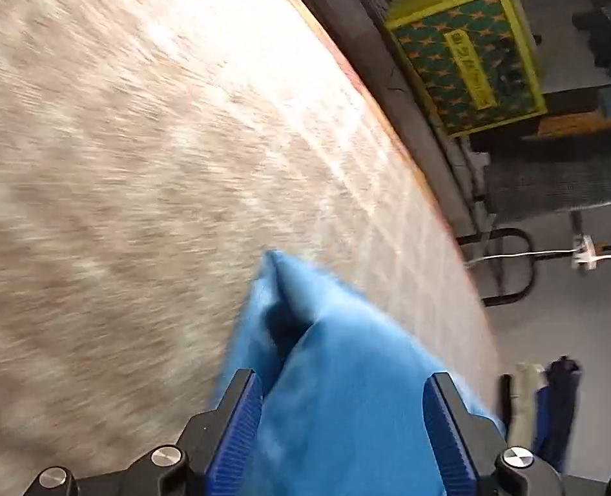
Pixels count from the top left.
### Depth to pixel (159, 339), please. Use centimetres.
13.8

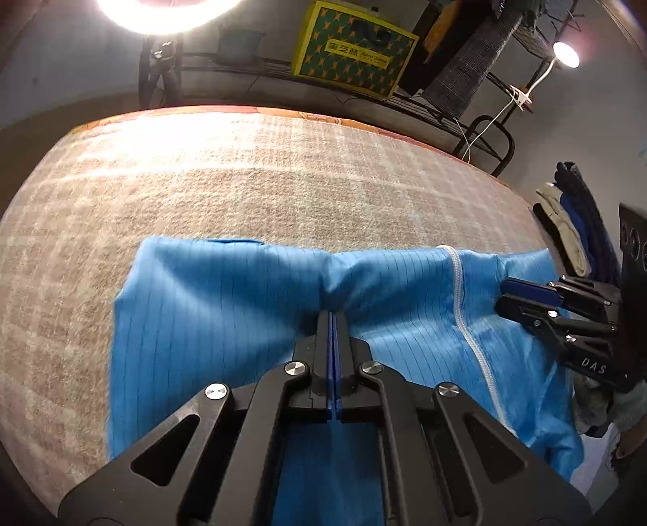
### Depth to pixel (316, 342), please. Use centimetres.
8.8

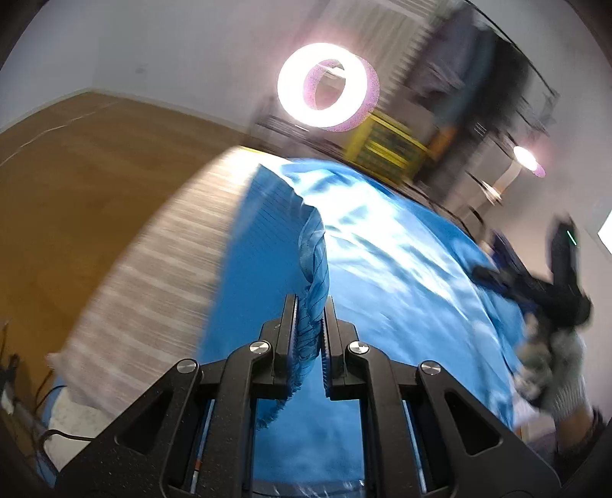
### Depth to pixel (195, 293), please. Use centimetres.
23.3

